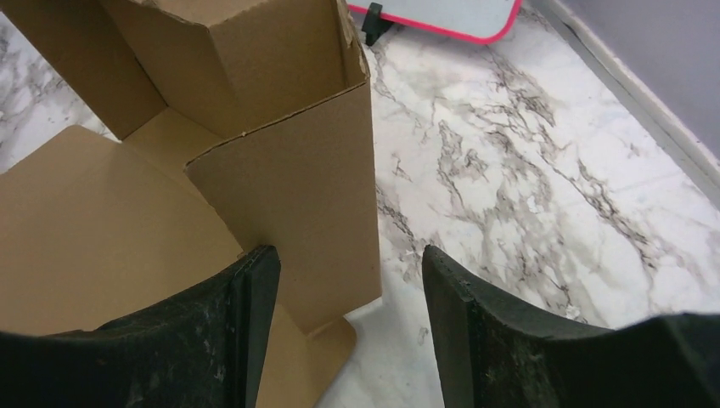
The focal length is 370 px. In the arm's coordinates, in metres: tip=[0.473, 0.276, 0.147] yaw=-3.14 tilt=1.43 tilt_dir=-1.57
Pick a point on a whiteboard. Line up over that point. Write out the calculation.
Whiteboard: pixel (473, 20)
Where the gripper would land: (363, 329)
Gap right in the image ≈ 0.111 m
Gap up in the image ≈ 0.278 m
Image right, in the arm's axes = (cos(yaw), sin(yaw)) = (cos(-3.14), sin(-3.14)) = (-1.000, -0.002)
Image up, in the arm's axes = (-sin(yaw), cos(yaw)) = (0.002, -1.000)
Move = gap right × image right + gap up × image up = 0.111 × (-1.000, -0.002) + 0.278 × (0.002, -1.000) = (-0.110, -0.278) m
Goal = tip + move = (0.473, 0.276) + (-0.110, -0.278) = (0.363, -0.002) m
Distance to move = √((-0.110)² + (-0.278)²) = 0.299 m
Lined up before moving (within 0.02 m)? 0.299 ≥ 0.02, so no
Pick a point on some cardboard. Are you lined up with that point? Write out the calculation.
Cardboard: pixel (91, 259)
Where the gripper would land: (363, 329)
Gap right in the image ≈ -0.222 m
Gap up in the image ≈ 0.058 m
Image right, in the arm's axes = (cos(yaw), sin(yaw)) = (cos(-3.14), sin(-3.14)) = (-1.000, -0.002)
Image up, in the arm's axes = (-sin(yaw), cos(yaw)) = (0.002, -1.000)
Move = gap right × image right + gap up × image up = -0.222 × (-1.000, -0.002) + 0.058 × (0.002, -1.000) = (0.222, -0.058) m
Goal = tip + move = (0.473, 0.276) + (0.222, -0.058) = (0.695, 0.218) m
Distance to move = √(0.222² + (-0.058)²) = 0.229 m
Lined up (within 0.02 m)? 0.229 ≥ 0.02, so no
